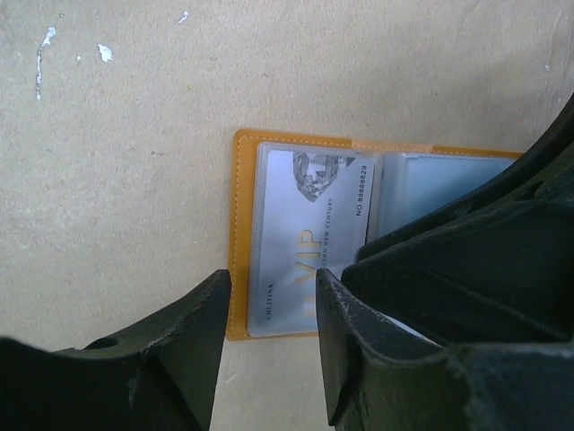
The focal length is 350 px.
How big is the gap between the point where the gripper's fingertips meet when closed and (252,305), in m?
0.03

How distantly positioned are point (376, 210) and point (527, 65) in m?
0.12

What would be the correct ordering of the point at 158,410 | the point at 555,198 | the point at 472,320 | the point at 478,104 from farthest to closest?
1. the point at 478,104
2. the point at 472,320
3. the point at 555,198
4. the point at 158,410

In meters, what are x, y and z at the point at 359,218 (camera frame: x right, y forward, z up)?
(0.033, 0.171, 0.000)

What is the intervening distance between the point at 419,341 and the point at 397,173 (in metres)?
0.11

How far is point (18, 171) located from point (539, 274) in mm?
206

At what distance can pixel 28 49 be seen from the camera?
14.3cm

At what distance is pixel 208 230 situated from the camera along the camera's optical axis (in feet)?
0.55

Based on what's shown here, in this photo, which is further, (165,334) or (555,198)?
(555,198)

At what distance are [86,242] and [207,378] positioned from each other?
0.10 meters

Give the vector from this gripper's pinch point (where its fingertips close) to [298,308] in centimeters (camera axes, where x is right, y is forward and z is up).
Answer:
(1.1, 2.5, -2.0)

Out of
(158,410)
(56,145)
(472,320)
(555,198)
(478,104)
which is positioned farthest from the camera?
(478,104)

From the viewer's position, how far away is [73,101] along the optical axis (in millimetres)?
149

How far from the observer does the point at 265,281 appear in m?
0.17

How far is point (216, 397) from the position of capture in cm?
18.4

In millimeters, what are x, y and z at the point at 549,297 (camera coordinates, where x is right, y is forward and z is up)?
(85, 113, -26)

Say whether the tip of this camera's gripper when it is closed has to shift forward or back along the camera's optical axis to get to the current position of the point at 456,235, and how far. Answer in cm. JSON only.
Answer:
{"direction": "back", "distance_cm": 2.6}

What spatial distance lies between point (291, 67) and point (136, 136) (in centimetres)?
7.8

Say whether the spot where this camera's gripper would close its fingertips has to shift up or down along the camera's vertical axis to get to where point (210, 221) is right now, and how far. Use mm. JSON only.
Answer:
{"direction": "up", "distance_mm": 24}

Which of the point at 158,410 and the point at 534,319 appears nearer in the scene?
the point at 158,410

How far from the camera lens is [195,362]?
0.290ft

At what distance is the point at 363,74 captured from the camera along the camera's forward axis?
170mm

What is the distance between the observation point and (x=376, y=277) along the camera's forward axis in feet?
0.47

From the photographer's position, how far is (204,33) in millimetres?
154

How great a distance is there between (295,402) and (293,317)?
0.186 feet

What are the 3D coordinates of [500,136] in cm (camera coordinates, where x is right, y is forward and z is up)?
(11.5, 18.9, 4.5)

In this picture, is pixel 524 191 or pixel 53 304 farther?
pixel 53 304
